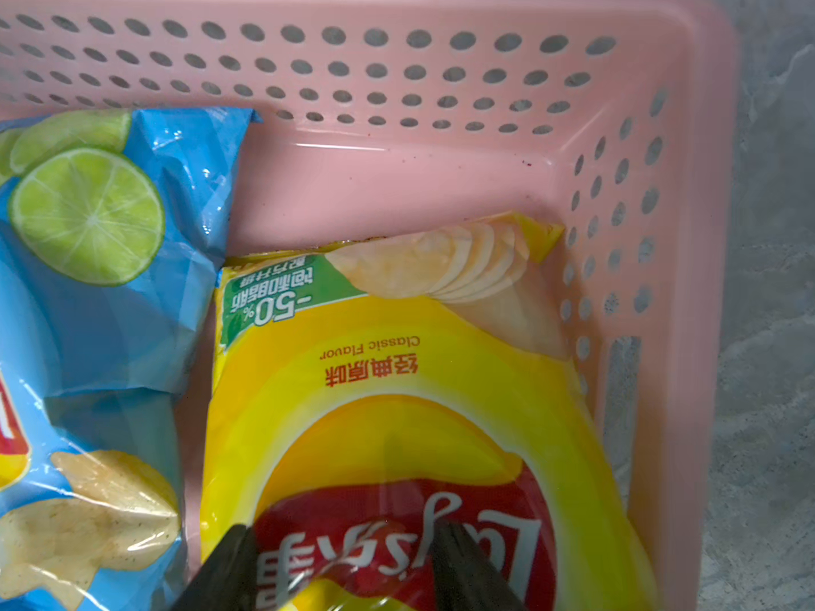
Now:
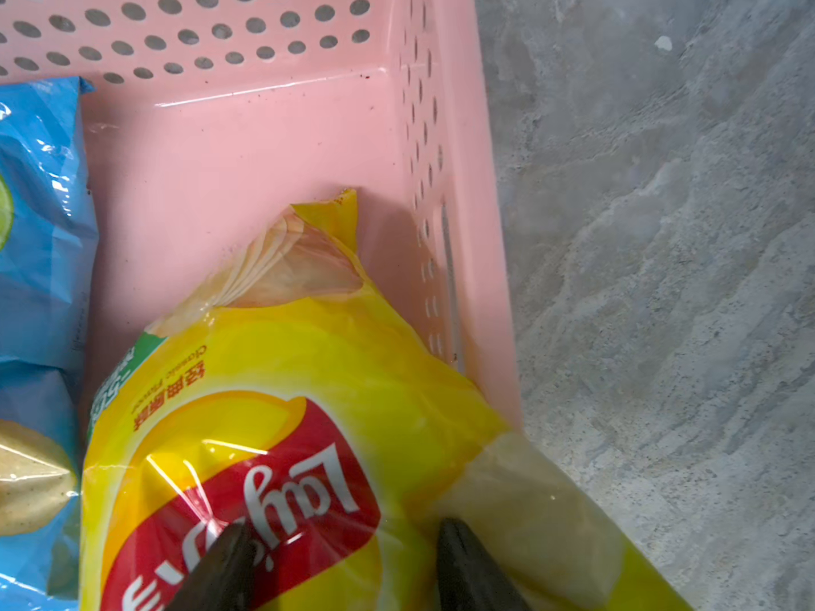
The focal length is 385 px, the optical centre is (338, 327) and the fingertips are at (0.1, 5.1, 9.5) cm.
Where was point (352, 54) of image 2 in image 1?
[524, 142]
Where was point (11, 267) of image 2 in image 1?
[150, 288]
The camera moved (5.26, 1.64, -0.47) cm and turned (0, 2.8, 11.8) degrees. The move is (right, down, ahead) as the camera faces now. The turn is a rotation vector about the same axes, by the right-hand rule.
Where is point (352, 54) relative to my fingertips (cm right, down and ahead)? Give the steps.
In image 1: (524, 142)
Lens distortion: small
Without the rotation = (524, 142) rotated by (0, -2.8, -11.8) degrees = (461, 114)
Parallax in x = 461 - 352 = 109 px
Pixels from centre = 461 - 338 = 123 px
Depth = (focal length · move right - pixels from centre · move ahead) / parallax = (385 · 5.26 - 123 · (-0.47)) / 109 = (2025.1 - (-57.81)) / 109 = 2082.91 / 109 = 19.1 cm
Right of the camera ≈ 0.7 cm
Down from the camera ≈ -12.6 cm
Offset = (right, down, depth) - fingertips = (0.7, -12.6, 19.1) - (0.1, 5.1, 9.5) = (0.6, -17.7, 9.6) cm
Would the fingertips close on that exact spot? no
